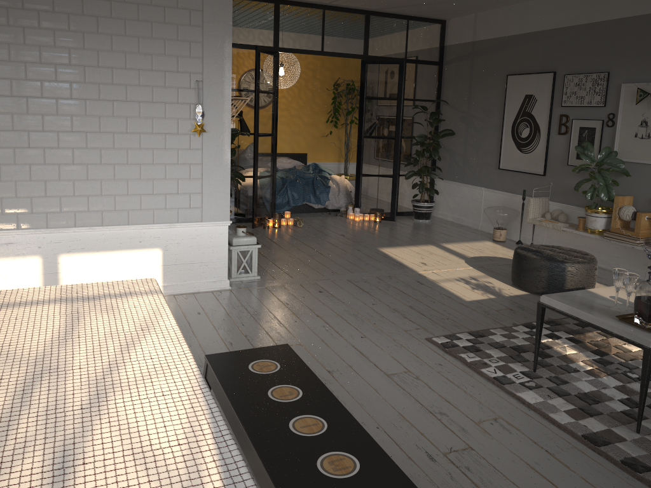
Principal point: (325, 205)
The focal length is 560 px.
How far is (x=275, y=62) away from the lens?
7.49 m

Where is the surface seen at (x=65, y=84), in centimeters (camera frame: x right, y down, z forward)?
(-188, -88, 408)

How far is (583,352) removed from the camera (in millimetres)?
3738

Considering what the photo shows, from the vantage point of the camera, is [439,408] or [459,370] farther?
[459,370]

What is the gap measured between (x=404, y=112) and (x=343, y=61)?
9.28 feet

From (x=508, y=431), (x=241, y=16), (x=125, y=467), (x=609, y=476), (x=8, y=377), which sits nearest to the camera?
(x=125, y=467)

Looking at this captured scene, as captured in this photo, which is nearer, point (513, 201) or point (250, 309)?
point (250, 309)

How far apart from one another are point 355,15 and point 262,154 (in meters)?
2.42

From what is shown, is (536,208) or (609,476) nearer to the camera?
(609,476)

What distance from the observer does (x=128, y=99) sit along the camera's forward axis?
4.27 metres

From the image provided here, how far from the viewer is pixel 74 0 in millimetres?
4015

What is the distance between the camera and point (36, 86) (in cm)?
400

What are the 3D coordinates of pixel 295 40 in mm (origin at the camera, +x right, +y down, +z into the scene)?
(-410, -2242, 7628)

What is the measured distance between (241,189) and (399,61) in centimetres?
283

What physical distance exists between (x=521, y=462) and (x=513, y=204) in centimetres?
517

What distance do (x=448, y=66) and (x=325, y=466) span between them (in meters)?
7.62

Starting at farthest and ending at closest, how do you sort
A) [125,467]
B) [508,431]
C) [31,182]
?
[31,182], [508,431], [125,467]

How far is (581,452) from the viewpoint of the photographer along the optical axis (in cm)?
263

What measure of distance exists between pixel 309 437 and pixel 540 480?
3.92 ft

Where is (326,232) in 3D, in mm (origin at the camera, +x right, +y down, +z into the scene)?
(12, 355, 7303)

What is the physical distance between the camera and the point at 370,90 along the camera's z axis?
810 centimetres

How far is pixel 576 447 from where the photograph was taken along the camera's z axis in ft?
8.79

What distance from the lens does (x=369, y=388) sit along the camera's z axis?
10.4ft
